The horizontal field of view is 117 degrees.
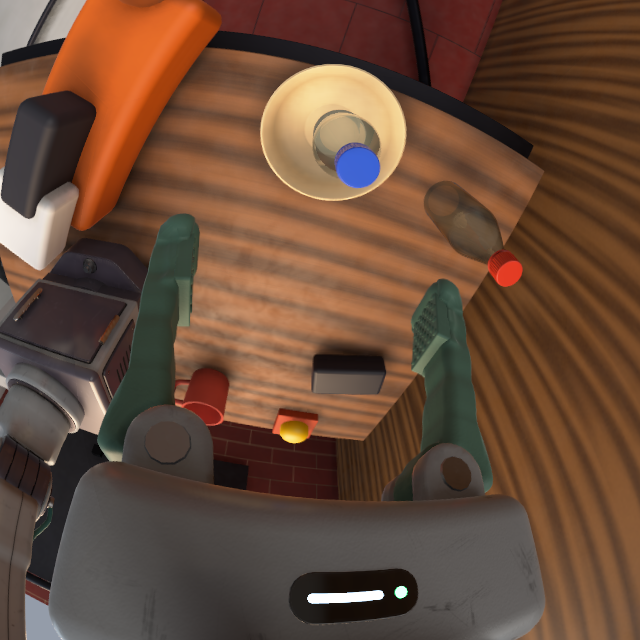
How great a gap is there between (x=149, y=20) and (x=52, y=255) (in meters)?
0.275

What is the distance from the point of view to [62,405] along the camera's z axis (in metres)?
0.276

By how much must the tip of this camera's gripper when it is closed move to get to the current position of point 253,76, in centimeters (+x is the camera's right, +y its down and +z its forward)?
(-7.2, -25.1, 13.8)

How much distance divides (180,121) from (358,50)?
872mm

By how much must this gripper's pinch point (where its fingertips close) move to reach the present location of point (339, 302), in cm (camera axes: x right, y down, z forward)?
(3.2, -0.6, 35.1)

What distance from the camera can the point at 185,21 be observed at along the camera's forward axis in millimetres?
167

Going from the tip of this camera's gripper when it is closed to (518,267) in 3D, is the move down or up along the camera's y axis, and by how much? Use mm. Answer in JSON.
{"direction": "up", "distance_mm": 25}

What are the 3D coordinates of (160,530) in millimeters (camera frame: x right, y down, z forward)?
(-21, 28, 31)

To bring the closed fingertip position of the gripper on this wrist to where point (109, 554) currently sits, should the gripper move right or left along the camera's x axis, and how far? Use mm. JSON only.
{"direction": "left", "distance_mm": 25}

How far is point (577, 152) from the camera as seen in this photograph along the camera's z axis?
415 mm

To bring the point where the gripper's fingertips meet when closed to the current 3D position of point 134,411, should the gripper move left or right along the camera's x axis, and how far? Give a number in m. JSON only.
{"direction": "left", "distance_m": 0.037}

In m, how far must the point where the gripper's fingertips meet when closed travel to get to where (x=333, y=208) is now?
0.279

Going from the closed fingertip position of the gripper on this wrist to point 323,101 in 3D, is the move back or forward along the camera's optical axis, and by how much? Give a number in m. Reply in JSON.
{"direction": "forward", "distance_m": 0.154}

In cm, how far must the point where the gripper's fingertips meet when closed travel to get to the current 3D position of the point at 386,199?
29.0

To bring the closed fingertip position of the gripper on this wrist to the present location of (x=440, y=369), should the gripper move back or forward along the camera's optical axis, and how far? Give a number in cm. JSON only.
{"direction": "back", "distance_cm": 3.1}

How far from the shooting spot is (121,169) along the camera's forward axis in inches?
11.34

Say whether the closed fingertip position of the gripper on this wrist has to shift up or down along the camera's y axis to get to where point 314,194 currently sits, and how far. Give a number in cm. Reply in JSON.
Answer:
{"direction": "up", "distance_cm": 11.6}

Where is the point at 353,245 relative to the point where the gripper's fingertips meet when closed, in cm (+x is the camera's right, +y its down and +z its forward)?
(4.8, -8.1, 28.6)

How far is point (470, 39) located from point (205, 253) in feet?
3.850

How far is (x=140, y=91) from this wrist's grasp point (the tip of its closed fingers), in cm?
26.7
